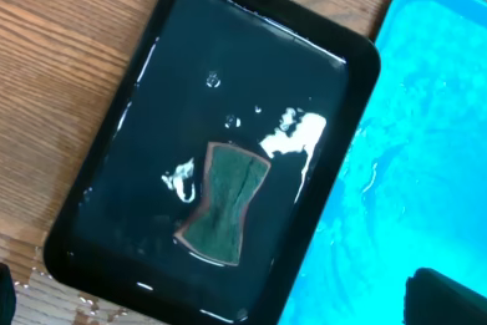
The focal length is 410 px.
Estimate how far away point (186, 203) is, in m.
0.34
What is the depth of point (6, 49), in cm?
33.1
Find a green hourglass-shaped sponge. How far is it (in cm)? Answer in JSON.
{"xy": [236, 167], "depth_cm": 32.4}
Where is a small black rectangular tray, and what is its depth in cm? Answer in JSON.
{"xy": [179, 235], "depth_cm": 32.7}
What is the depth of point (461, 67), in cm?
38.5
